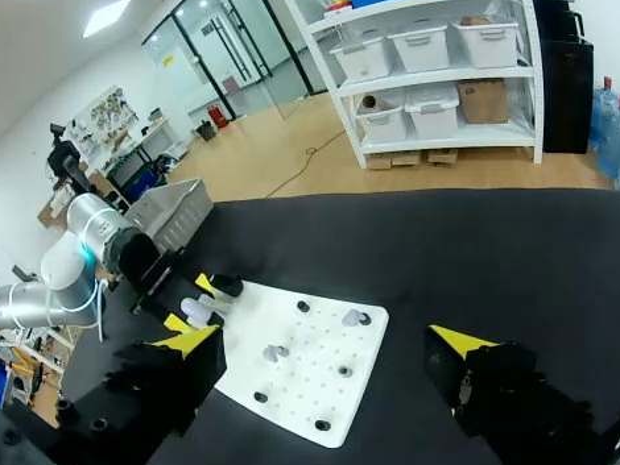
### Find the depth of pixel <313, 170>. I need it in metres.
2.09 metres

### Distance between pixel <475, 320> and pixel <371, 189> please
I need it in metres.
1.49 metres

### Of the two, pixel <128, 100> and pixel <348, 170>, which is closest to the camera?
pixel <348, 170>

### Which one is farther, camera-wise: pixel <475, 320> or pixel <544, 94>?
pixel <544, 94>

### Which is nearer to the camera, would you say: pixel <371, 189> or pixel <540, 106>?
pixel <540, 106>

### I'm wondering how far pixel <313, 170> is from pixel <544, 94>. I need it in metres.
1.68 metres

